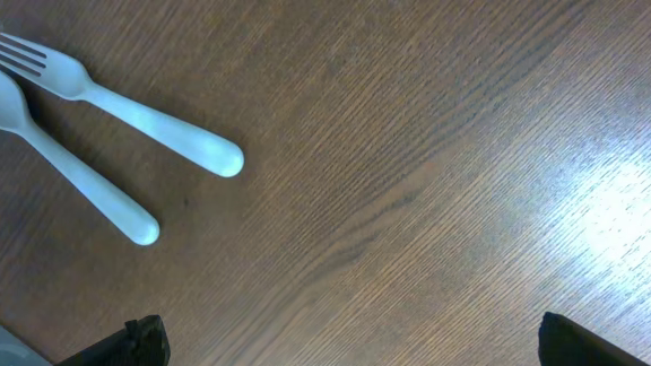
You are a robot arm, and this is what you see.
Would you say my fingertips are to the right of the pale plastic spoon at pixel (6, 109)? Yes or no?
yes

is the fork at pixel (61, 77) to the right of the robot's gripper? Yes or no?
no

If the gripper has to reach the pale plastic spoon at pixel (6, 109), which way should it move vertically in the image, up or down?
up

